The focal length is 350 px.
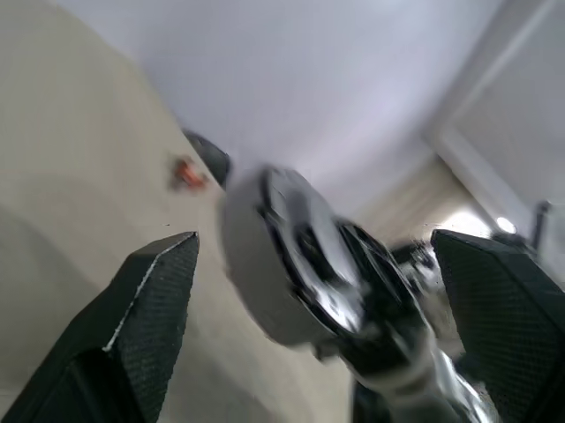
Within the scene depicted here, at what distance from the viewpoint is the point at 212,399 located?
0.817ft

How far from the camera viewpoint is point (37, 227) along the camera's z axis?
208 millimetres

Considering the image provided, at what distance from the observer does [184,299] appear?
3.62 inches

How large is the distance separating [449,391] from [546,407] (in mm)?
211

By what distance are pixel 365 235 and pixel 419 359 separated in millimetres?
93

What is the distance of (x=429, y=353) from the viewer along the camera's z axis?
8.93 inches

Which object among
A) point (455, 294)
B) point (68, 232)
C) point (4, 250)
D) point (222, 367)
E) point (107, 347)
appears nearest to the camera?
point (107, 347)

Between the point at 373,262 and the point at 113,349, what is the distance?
159 mm

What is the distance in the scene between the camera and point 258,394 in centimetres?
30.9

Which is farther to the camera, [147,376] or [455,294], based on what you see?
[455,294]

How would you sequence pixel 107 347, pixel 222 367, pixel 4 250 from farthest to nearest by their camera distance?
pixel 222 367
pixel 4 250
pixel 107 347

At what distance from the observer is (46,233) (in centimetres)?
21.1

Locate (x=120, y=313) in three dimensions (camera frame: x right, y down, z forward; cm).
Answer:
(-2.9, 1.8, 6.1)

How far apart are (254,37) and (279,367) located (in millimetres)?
782

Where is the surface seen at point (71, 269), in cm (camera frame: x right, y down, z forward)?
(-12.9, 3.5, 21.0)

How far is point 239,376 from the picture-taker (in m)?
0.301

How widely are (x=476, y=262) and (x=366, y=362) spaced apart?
0.172 meters

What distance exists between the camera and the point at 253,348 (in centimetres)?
35.9

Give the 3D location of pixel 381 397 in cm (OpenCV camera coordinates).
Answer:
(7.2, 13.6, 25.1)

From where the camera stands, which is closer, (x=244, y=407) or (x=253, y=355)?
(x=244, y=407)

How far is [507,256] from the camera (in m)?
0.074

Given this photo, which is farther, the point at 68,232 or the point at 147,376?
the point at 68,232
